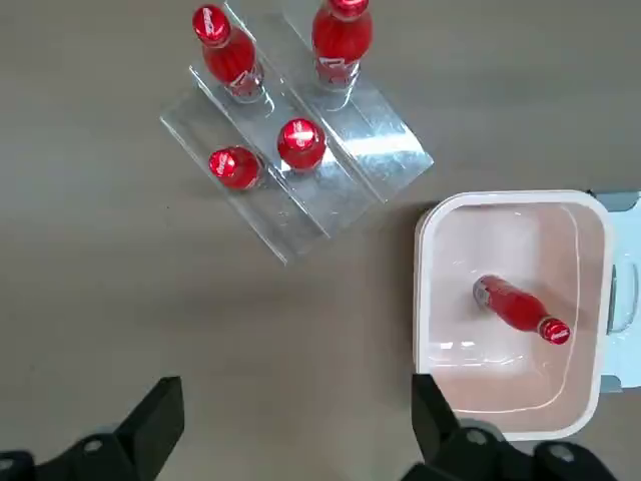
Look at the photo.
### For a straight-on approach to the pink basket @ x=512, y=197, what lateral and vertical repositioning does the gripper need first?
0.236 meters right, then 0.071 meters up

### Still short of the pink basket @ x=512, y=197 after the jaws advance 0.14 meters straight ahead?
yes

